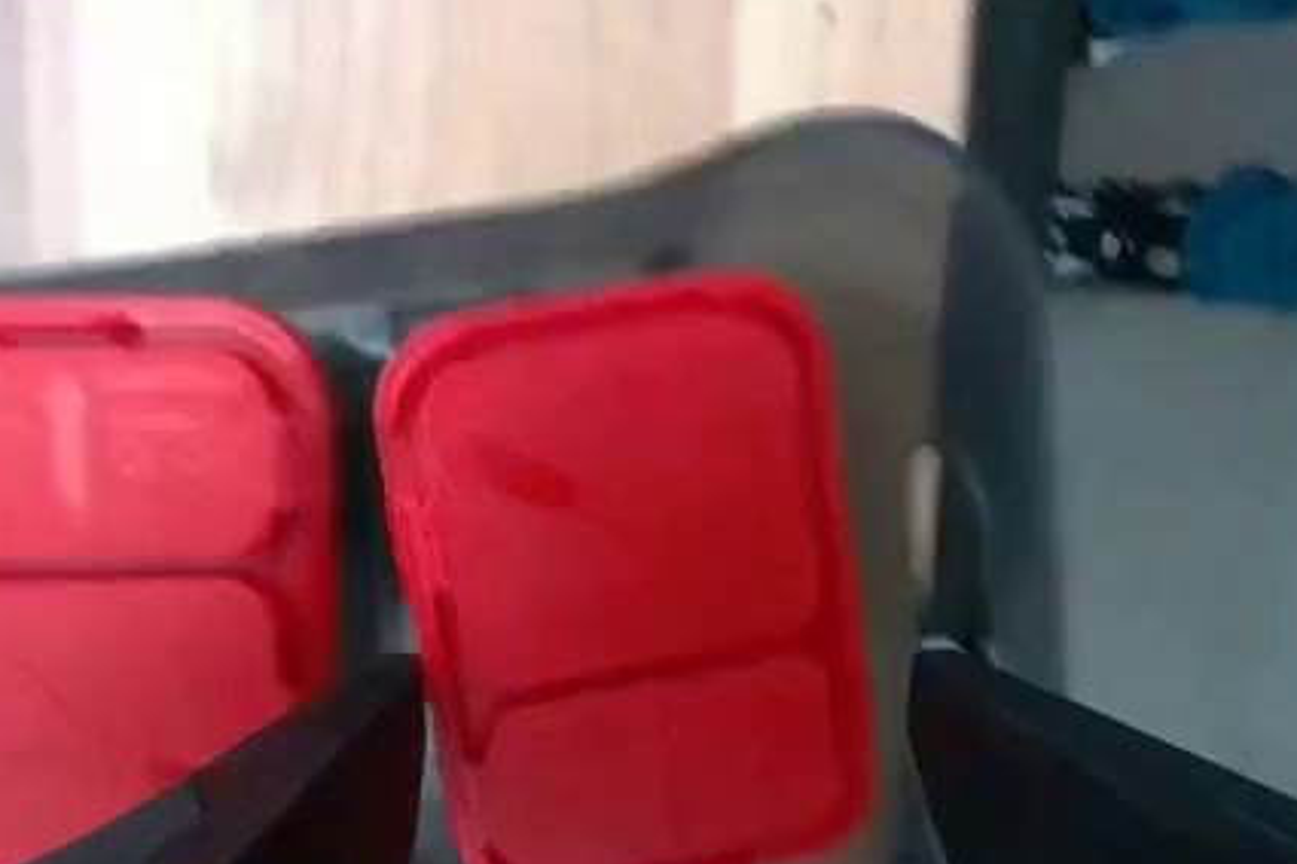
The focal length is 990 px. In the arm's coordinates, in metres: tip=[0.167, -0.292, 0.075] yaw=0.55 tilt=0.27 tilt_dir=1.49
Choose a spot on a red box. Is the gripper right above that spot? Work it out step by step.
Red box: at (77, 441)
Spot straight below the gripper: (654, 701)
Offset right in the picture ≈ -0.057 m
Offset up in the picture ≈ 0.029 m
Picture right, in the arm's axes = (cos(yaw), sin(yaw)) = (cos(0.55), sin(0.55)) = (0.853, 0.523)
Picture up, in the arm's axes = (-sin(yaw), cos(yaw)) = (-0.523, 0.853)
Move = offset right · picture right + offset up · picture up = -0.057 · (0.853, 0.523) + 0.029 · (-0.523, 0.853) = (-0.064, -0.005) m
Target = tip + move = (0.167, -0.292) + (-0.064, -0.005) = (0.103, -0.297) m
Distance to move = √((-0.064)² + (-0.005)²) = 0.064 m
Lined up (within 0.02 m)? 0.064 ≥ 0.02, so no
